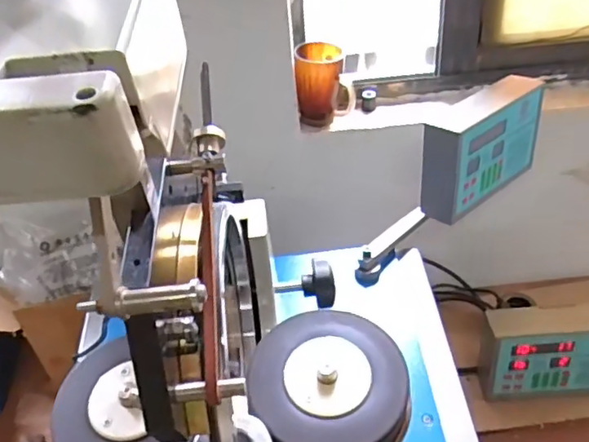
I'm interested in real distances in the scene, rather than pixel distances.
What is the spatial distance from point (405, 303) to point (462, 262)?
32.3 centimetres

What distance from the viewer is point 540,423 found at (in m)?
0.895

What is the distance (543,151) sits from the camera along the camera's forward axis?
978 millimetres

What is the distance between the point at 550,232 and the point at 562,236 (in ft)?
0.093

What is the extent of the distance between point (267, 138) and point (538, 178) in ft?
1.603

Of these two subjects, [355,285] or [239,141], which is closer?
[355,285]

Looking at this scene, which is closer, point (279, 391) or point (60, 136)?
point (60, 136)

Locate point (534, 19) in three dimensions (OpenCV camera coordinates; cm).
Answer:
(40.1, -33.5, 94.3)

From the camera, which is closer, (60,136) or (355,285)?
(60,136)

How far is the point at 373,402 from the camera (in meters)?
0.450

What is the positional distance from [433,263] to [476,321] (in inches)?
5.13

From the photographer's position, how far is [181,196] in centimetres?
49.3

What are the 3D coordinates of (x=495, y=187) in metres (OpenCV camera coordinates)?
(0.311, -0.051, 0.874)

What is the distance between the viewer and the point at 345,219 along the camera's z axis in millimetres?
995

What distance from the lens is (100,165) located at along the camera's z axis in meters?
0.166

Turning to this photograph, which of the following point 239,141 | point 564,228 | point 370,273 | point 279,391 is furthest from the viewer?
point 564,228

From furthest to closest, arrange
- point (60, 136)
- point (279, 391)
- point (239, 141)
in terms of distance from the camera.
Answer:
point (239, 141), point (279, 391), point (60, 136)

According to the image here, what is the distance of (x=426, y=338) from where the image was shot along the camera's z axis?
749 millimetres

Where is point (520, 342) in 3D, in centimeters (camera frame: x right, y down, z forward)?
(34.4, 18.4, 85.9)

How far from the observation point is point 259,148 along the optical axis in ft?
3.051

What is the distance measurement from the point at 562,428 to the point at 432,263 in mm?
344

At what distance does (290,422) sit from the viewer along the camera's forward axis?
1.451ft

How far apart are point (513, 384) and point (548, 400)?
0.077m
